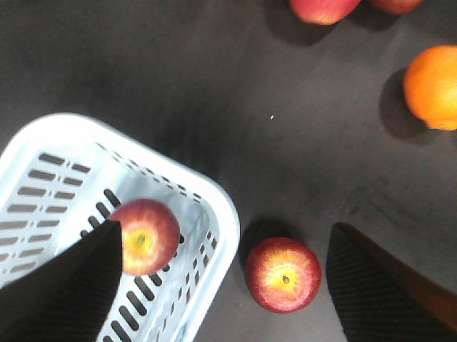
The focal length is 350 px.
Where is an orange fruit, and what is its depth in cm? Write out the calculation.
Pixel: (430, 78)
Opposite edges: (430, 48), (430, 127)
Size in pixels = 127 − 48 = 79 px
Actual size ≈ 9.3 cm
Distance from the camera = focal length × actual size / size in pixels = 350 × 9.3 / 79 = 41.2 cm
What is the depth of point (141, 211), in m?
0.365
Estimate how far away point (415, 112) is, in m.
0.415
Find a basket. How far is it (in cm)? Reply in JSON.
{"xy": [70, 167], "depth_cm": 34.4}
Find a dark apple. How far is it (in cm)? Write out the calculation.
Pixel: (283, 273)
Opposite edges: (245, 275), (320, 275)
Size in pixels = 320 − 245 = 75 px
Actual size ≈ 7.7 cm
Distance from the camera = focal length × actual size / size in pixels = 350 × 7.7 / 75 = 35.9 cm
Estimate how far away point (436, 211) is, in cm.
44.3
